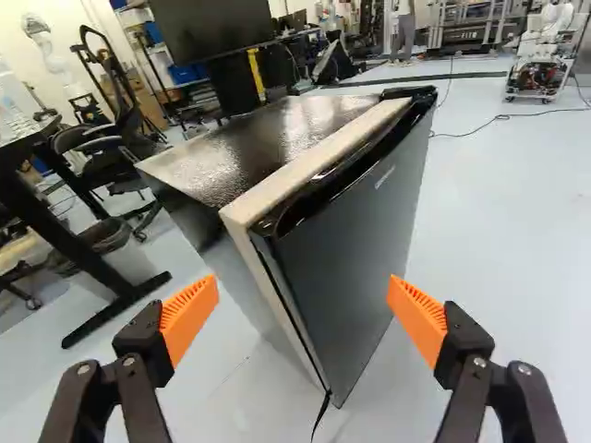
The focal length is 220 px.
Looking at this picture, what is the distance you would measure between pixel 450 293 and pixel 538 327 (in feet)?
0.962

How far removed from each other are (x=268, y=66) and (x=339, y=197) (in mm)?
4575

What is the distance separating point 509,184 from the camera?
1370mm

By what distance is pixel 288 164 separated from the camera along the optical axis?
30.3 centimetres

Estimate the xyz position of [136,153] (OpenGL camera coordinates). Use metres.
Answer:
(-1.016, 0.469, -1.312)

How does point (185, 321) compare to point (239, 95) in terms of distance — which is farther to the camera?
point (239, 95)

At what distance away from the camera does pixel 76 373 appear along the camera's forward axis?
0.093m

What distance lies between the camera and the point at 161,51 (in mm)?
3335

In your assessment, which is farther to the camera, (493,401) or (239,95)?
(239,95)

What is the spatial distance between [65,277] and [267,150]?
4.208 feet

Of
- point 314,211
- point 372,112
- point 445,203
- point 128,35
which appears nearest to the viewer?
point 314,211

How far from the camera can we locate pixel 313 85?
4.811 metres

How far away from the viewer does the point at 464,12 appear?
4.436m

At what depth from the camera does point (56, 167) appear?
1511 millimetres

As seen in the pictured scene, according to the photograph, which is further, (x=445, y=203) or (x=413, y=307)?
(x=445, y=203)

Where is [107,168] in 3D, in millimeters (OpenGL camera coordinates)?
(-1187, 379, -1303)

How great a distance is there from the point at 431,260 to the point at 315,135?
0.961 metres

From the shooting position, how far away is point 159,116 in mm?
4015

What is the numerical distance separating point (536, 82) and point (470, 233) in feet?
7.801

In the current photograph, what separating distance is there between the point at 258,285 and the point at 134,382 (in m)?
0.264

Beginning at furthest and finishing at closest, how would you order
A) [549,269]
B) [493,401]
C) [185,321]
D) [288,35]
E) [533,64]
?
[288,35], [533,64], [549,269], [185,321], [493,401]

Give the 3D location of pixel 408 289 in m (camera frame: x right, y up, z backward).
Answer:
(0.075, -0.042, -0.158)

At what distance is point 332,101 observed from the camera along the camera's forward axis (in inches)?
20.22
